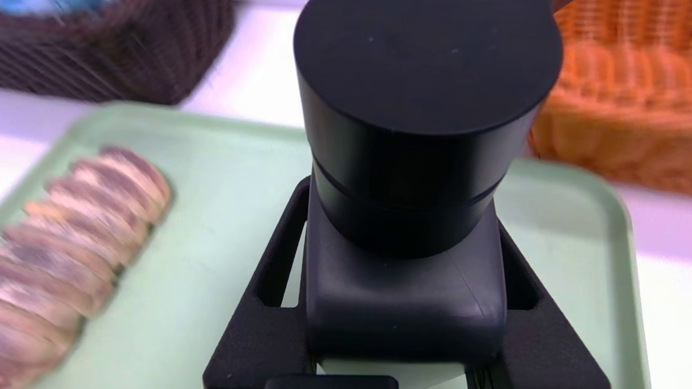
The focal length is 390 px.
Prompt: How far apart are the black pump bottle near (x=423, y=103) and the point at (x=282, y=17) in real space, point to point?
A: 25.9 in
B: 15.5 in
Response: B

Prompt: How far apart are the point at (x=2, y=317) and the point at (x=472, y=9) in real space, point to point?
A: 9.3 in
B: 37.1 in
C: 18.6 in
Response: A

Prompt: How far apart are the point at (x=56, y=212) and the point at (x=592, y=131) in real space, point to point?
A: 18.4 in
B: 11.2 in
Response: B

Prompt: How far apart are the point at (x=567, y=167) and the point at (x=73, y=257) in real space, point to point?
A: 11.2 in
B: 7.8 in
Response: A

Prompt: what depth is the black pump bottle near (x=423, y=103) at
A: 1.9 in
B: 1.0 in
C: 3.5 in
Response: A

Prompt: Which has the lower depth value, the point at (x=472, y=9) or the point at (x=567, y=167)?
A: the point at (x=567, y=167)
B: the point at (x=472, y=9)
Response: B

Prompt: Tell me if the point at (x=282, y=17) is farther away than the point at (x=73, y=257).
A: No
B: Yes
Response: B

